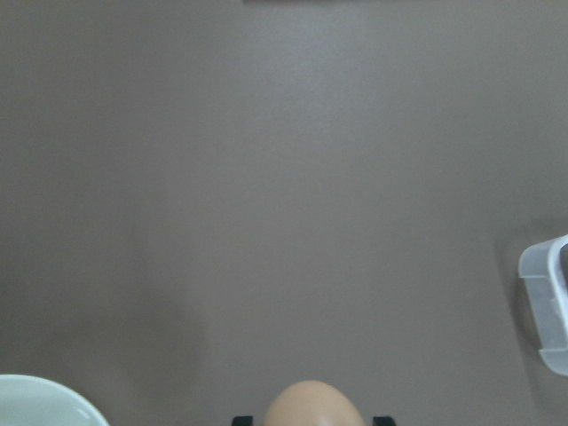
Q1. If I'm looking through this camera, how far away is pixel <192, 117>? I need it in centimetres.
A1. approx. 28.7 cm

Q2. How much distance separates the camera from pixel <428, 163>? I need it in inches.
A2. approx. 12.3 in

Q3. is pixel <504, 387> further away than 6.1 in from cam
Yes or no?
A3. yes

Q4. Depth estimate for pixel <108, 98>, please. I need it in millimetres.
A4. approx. 280 mm

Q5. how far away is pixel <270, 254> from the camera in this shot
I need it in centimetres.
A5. approx. 27.4 cm

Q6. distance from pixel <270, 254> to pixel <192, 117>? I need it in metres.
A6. approx. 0.109 m

